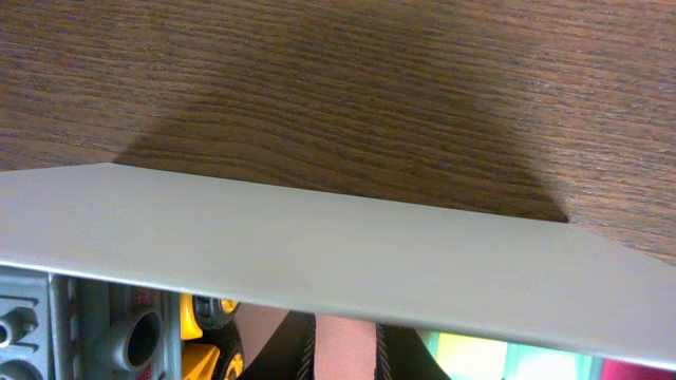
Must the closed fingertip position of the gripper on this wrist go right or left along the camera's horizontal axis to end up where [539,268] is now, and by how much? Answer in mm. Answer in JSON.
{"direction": "right", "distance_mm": 44}

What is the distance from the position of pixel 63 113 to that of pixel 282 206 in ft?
0.377

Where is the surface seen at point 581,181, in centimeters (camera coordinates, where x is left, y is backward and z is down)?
(-9.3, -12.8, -0.3)

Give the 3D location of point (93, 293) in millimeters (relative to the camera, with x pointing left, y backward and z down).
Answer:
(56, -79, 25)

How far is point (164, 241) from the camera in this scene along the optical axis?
2.45 inches

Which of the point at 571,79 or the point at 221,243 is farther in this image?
the point at 571,79

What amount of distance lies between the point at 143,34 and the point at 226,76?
0.039m

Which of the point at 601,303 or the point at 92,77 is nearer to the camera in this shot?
the point at 601,303

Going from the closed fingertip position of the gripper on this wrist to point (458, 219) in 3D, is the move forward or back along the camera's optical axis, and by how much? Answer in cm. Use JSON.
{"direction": "forward", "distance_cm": 2.3}

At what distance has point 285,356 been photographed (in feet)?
0.206

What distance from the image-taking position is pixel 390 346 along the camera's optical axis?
0.223 feet

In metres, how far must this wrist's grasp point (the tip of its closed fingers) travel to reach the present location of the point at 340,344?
0.059

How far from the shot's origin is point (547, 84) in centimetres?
12.5

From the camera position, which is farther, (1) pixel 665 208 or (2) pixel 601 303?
(1) pixel 665 208

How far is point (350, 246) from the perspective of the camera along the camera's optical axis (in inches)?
2.82

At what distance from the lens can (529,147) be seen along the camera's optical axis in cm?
12.8

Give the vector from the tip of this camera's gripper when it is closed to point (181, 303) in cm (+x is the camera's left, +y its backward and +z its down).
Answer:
(4.7, -0.9, 0.0)

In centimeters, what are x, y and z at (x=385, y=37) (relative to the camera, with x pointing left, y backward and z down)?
(-1.9, -12.8, -5.7)

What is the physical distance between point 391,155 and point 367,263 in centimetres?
7.6

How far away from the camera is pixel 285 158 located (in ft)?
0.451

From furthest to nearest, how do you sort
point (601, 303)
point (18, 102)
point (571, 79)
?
1. point (18, 102)
2. point (571, 79)
3. point (601, 303)

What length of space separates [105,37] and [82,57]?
0.013 m

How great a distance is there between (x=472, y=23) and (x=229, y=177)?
110 millimetres

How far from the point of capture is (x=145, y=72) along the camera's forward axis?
13.9cm

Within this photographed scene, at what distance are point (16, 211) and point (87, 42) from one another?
0.330 feet

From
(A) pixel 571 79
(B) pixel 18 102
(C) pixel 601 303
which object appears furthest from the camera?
(B) pixel 18 102

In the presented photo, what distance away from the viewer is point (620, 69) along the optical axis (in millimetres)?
122
